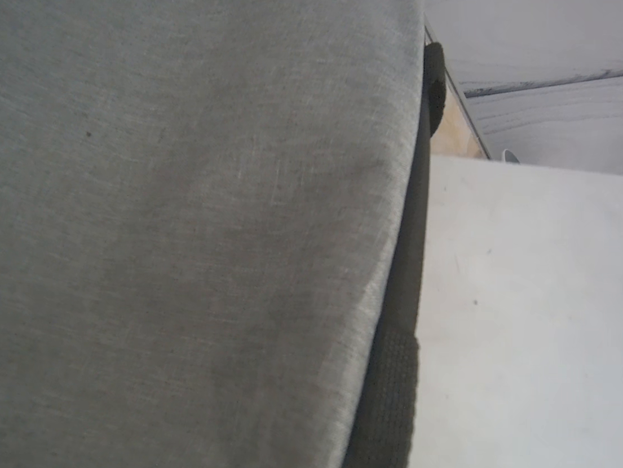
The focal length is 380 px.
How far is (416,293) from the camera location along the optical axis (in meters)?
0.103

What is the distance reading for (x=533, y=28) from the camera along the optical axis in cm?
48.1

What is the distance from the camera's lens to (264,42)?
13.3cm

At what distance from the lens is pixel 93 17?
0.441 feet

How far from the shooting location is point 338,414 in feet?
0.277

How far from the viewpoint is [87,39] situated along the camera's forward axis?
0.131 meters

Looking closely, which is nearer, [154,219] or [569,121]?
[154,219]

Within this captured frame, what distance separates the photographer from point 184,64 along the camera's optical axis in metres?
0.131

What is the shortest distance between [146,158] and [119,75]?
3.2cm

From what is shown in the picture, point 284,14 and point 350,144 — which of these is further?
point 284,14

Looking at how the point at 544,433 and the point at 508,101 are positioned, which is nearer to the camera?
the point at 544,433

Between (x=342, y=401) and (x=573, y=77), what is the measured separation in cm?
51.0

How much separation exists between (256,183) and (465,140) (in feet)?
1.236

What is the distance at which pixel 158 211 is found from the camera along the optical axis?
11.4cm

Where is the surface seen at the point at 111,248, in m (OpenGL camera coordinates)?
(-0.061, -0.004, -0.108)

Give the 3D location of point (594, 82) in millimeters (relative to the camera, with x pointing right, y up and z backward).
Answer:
(295, 146, -461)

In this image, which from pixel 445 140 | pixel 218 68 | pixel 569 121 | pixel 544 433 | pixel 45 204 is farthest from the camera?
pixel 569 121

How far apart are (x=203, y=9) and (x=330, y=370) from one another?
126 mm

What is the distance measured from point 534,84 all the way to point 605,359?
1.259 feet

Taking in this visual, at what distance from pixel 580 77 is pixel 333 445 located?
518 millimetres

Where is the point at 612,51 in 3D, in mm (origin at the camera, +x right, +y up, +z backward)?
(302, 171, -450)

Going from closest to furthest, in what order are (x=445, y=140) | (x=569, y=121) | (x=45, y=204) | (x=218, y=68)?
(x=45, y=204) < (x=218, y=68) < (x=445, y=140) < (x=569, y=121)

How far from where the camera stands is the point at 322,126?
118 millimetres
